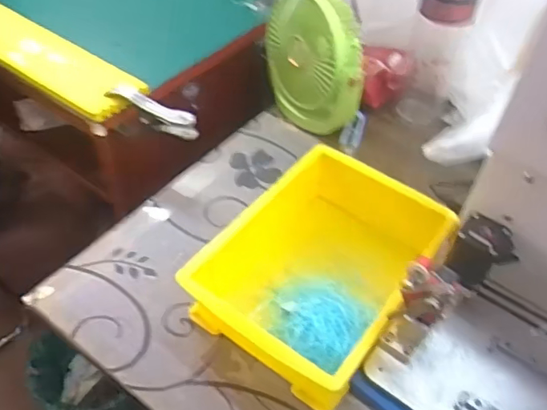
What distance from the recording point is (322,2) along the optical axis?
2.064ft

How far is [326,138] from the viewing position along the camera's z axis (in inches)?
28.45

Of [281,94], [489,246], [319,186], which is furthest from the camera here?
[281,94]

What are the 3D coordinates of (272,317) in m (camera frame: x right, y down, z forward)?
(-0.001, 0.113, 0.514)

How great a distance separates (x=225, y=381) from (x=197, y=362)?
0.109 ft

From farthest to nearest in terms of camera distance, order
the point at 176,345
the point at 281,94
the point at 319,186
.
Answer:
the point at 281,94, the point at 319,186, the point at 176,345

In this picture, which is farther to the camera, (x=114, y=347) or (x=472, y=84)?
(x=472, y=84)

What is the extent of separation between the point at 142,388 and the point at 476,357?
0.32 metres

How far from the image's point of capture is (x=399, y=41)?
742mm

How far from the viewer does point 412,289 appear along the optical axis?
0.39m

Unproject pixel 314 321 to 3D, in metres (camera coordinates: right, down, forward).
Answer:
(0.039, 0.111, 0.490)

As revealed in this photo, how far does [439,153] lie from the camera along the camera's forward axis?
579 millimetres

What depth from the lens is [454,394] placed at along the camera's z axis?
461mm

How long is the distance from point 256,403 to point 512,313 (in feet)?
0.85

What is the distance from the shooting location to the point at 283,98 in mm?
731

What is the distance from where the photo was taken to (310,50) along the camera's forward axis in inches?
26.00

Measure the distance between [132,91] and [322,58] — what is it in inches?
9.37

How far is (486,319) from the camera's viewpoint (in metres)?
0.49

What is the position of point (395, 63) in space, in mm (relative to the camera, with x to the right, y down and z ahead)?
(186, -216, 791)

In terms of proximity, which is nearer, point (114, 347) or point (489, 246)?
point (489, 246)

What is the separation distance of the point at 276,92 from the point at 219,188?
185mm

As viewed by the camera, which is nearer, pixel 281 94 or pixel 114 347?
pixel 114 347

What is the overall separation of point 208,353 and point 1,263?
1245 mm
